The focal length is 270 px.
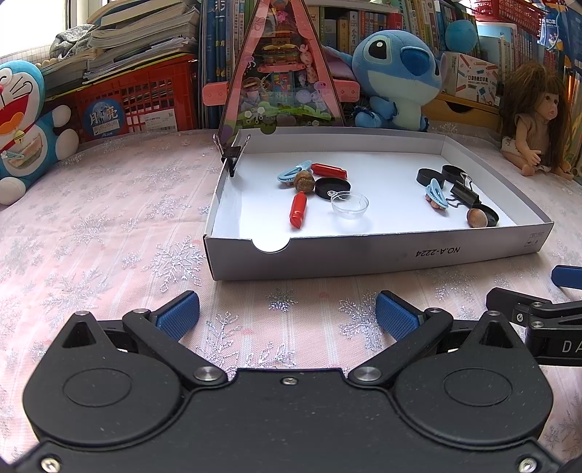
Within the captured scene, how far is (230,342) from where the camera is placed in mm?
134

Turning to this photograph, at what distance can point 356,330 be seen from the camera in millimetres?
140

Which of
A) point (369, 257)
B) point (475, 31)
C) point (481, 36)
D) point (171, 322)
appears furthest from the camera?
point (481, 36)

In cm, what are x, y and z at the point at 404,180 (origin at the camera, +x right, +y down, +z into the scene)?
(13.0, -5.5, 28.4)

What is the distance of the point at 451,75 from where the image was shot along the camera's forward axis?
0.413 m

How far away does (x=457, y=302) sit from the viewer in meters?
0.149

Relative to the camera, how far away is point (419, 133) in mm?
344

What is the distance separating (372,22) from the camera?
1.234ft

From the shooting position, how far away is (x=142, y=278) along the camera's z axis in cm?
16.6

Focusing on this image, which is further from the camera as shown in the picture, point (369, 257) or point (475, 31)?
point (475, 31)

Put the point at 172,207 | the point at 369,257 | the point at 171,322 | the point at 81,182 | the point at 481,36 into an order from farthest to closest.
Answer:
the point at 481,36
the point at 81,182
the point at 172,207
the point at 369,257
the point at 171,322

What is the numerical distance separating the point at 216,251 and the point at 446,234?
5.60 inches

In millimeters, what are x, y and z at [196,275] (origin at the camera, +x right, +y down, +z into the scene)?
(-61, 31, 171)

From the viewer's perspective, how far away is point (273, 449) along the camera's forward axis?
38 mm

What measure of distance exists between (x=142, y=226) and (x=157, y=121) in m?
0.294

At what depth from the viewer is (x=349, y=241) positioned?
0.489 feet

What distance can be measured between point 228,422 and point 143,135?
0.473 metres

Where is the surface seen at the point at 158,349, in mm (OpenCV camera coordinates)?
(-38, 35, 67)

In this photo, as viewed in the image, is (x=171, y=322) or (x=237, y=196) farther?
(x=237, y=196)

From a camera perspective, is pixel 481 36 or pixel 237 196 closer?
pixel 237 196

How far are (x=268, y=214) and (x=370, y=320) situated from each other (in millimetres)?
122

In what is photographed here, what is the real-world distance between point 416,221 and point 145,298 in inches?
8.73

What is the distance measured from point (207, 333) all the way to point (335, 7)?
1.721 ft
